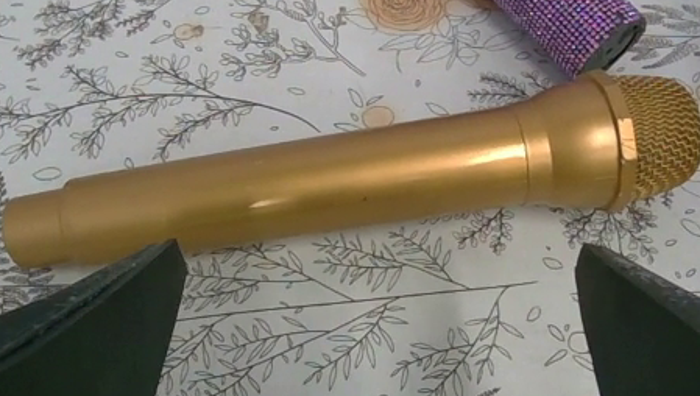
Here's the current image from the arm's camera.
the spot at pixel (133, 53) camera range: 286 millimetres
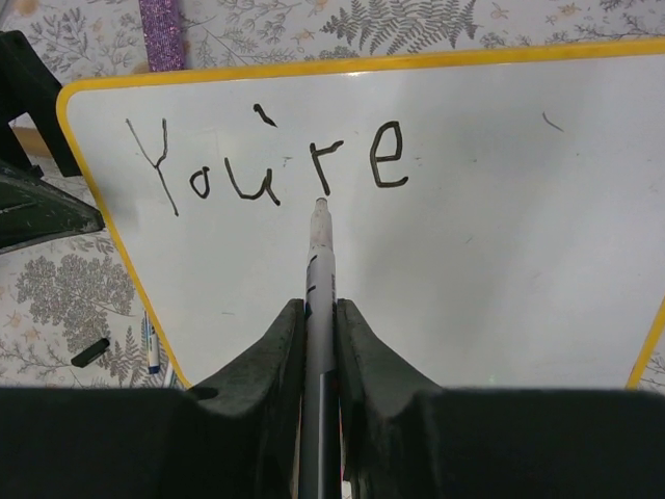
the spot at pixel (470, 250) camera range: 257 millimetres
